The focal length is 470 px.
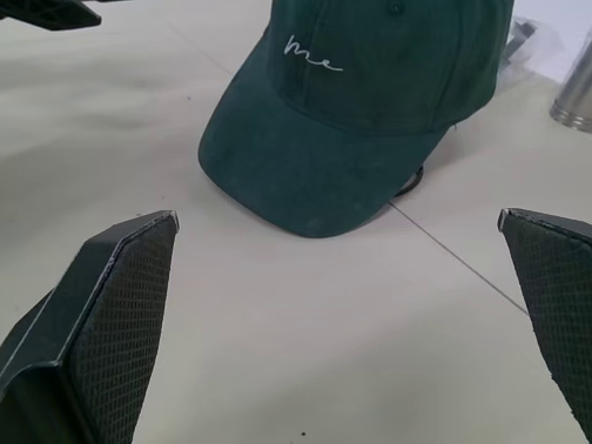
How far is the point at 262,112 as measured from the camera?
32.3 centimetres

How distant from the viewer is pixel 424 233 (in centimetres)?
35.1

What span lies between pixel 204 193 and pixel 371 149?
0.13 meters

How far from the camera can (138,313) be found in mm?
77

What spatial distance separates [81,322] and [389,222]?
0.31 m

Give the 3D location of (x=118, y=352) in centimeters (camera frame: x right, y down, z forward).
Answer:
(-2.6, 1.9, 6.8)

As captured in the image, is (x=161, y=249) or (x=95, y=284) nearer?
(x=95, y=284)

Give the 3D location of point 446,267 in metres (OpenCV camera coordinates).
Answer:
(0.103, 0.031, 0.324)

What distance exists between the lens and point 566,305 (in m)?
0.08

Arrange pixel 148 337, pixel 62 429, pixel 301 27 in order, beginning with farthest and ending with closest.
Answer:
pixel 301 27 → pixel 148 337 → pixel 62 429

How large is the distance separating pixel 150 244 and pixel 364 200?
0.26 metres

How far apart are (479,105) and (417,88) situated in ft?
0.23

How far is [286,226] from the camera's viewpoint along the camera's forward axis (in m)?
0.33

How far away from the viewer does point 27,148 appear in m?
0.37

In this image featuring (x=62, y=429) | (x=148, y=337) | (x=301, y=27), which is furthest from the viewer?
(x=301, y=27)

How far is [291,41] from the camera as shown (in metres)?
0.29

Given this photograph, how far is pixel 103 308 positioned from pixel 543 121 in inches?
23.25

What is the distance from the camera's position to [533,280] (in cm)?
9.4

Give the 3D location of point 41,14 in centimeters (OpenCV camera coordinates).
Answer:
(-17.3, -14.1, 29.9)

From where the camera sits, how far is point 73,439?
6.1 centimetres

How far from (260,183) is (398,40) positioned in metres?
0.13

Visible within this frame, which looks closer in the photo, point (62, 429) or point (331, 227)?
point (62, 429)
